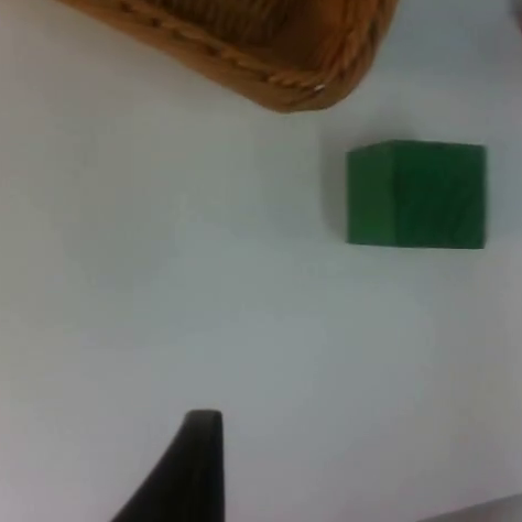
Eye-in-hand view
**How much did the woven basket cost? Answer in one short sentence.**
I can't tell the basket's price from the photo.

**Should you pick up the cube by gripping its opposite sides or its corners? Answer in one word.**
Sides

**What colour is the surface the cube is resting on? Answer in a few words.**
White or pale grey

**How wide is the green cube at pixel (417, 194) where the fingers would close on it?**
0.067 m

